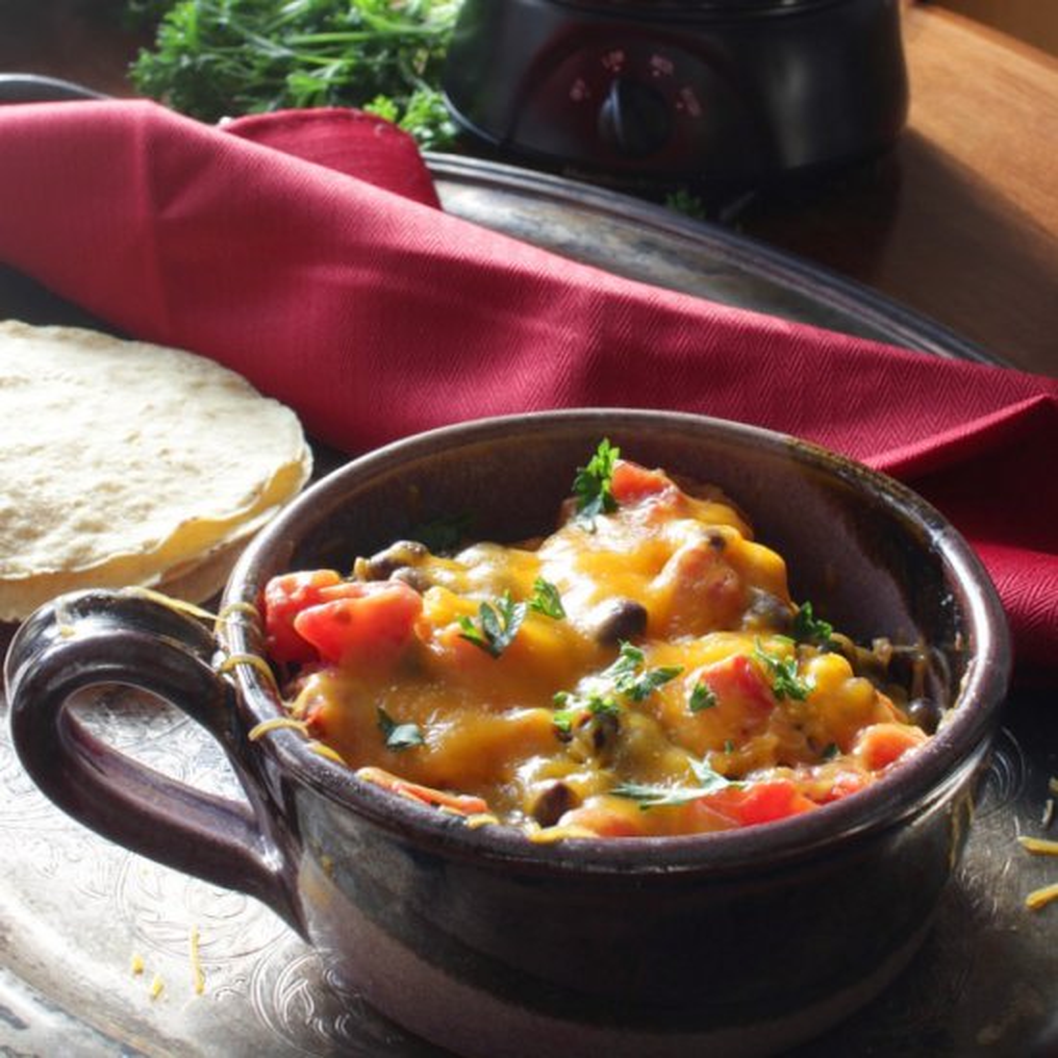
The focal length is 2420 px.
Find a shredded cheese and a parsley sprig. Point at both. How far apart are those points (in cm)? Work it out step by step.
Shredded cheese: pixel (172, 603), depth: about 38.9 cm
Parsley sprig: pixel (676, 791), depth: about 37.0 cm
Gap across the image: about 8.5 cm
Depth gap = 38.9 - 37.0 = 1.9 cm
Straight-line distance = sqrt(gap across the image^2 + depth gap^2) = sqrt(8.5^2 + 1.9^2) = 8.7 cm
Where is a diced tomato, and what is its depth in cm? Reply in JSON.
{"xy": [424, 793], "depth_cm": 36.6}
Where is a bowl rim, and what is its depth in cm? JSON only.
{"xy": [641, 853], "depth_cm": 34.5}
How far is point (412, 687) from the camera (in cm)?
39.1
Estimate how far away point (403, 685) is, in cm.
39.1
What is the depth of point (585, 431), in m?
0.45
